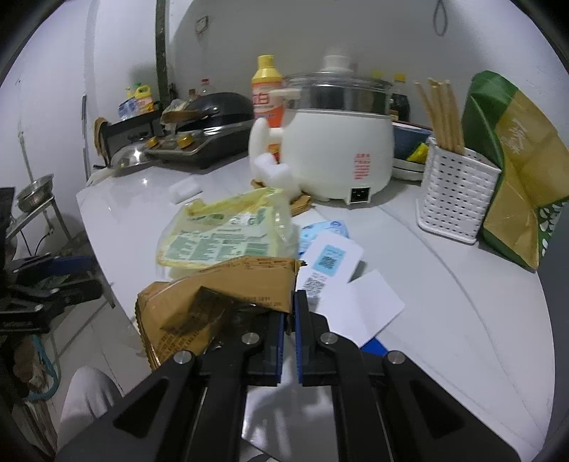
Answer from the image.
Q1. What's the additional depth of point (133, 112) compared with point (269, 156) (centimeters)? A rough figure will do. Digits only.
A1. 49

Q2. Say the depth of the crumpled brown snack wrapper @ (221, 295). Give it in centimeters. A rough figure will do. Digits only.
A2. 10

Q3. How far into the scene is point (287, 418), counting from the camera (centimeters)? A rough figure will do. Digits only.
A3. 10

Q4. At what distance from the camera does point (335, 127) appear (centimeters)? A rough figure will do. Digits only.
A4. 24

